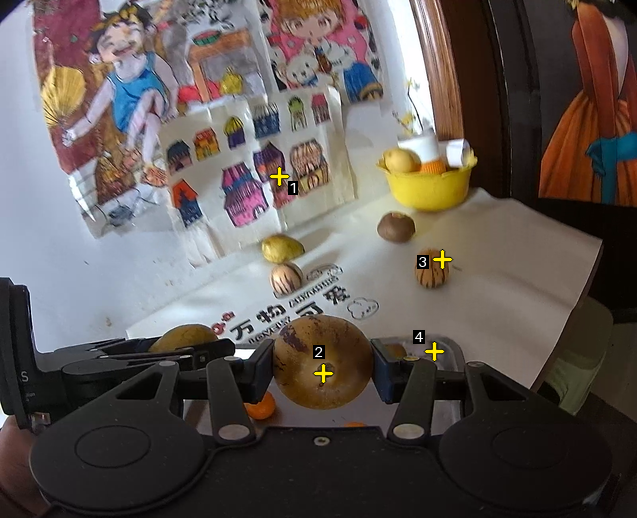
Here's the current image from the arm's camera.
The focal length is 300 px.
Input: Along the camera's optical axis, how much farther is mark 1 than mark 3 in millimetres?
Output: roughly 150 millimetres
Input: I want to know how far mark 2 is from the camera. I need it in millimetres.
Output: roughly 112 millimetres
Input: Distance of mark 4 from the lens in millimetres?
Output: roughly 303 millimetres
